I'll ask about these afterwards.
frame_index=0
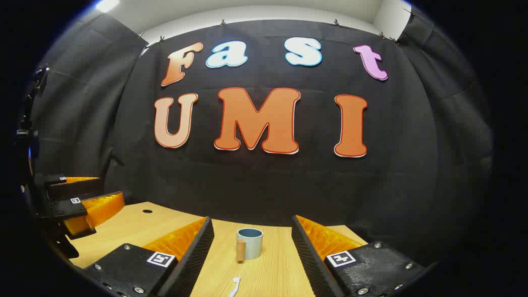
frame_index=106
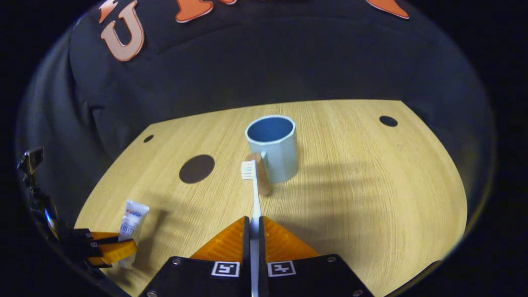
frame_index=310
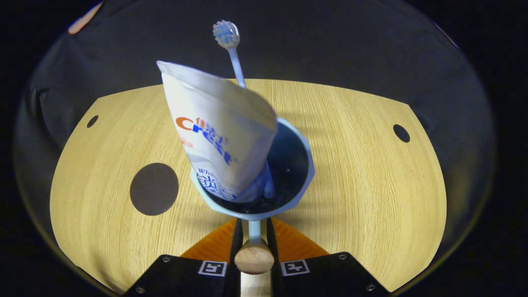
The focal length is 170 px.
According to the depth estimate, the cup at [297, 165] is 11.1 cm from the camera.
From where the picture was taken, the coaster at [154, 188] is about 17.7 cm away.
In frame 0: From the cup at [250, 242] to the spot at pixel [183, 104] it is 70.7 cm.
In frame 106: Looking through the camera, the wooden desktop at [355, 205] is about 20.6 cm away.
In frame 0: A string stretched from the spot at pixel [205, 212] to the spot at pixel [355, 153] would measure 75.5 cm.
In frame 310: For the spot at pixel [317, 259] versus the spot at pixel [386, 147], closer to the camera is the spot at pixel [317, 259].
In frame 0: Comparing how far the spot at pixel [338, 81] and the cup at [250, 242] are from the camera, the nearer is the cup at [250, 242].
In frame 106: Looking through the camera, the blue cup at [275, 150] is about 23.5 cm away.
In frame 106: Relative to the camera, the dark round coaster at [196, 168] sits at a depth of 34.7 cm.
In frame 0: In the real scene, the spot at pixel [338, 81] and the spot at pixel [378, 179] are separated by 54.3 cm, point to point.
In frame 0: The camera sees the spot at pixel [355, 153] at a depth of 61.6 cm.
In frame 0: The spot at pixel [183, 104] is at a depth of 67.7 cm.
